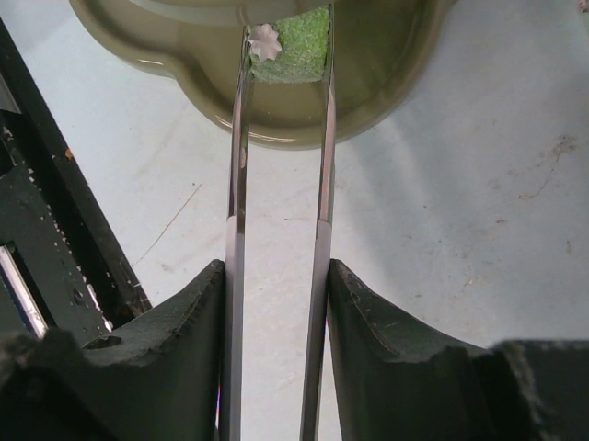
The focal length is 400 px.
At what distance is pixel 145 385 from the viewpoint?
66 millimetres

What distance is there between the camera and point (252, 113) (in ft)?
0.782

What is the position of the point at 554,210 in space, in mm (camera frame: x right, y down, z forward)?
(144, -5, 224)

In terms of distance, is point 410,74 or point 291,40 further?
point 410,74

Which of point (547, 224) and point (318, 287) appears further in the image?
point (547, 224)

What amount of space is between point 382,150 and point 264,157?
72mm

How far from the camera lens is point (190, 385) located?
95mm

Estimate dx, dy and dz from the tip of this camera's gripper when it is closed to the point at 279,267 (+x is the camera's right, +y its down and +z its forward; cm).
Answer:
(-0.3, 1.2, 10.3)

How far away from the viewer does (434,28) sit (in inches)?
8.68

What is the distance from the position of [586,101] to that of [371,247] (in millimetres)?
139

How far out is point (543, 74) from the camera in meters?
0.221

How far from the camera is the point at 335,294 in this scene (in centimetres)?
13.2

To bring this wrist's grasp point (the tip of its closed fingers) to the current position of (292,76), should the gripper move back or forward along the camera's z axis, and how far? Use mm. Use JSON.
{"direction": "forward", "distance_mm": 27}

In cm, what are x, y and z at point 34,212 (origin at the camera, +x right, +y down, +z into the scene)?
(-18.7, -0.6, 27.5)

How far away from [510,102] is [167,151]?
0.208 m

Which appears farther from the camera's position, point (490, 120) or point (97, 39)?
point (97, 39)

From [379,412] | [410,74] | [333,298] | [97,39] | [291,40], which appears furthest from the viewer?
[97,39]

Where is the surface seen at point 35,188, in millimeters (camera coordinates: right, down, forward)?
(-186, -23, 274)

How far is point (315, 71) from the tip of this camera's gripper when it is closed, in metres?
0.089

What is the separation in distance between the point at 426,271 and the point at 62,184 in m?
0.262

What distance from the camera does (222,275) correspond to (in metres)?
0.139

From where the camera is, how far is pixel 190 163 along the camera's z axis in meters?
0.257

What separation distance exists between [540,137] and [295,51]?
0.485ft

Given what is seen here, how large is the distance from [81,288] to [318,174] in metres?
0.185

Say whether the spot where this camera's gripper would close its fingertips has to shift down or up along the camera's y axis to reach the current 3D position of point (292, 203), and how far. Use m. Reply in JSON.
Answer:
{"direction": "up", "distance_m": 0.029}

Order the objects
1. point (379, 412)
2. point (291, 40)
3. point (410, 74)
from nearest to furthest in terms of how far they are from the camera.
point (379, 412) < point (291, 40) < point (410, 74)

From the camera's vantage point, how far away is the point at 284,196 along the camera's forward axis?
248mm
